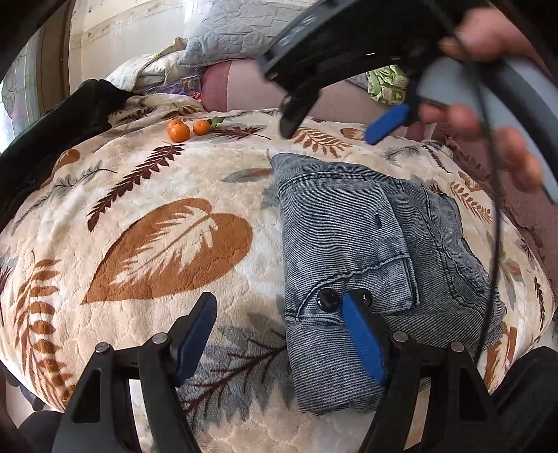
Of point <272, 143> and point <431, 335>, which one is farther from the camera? point <272, 143>
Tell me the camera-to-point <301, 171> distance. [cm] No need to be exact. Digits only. 18
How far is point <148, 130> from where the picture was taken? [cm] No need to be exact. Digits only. 34
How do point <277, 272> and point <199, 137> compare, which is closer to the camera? point <277, 272>
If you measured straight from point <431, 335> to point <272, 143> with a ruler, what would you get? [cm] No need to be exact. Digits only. 35
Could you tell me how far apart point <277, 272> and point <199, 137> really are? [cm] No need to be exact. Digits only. 32
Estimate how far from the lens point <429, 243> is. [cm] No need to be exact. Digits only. 13
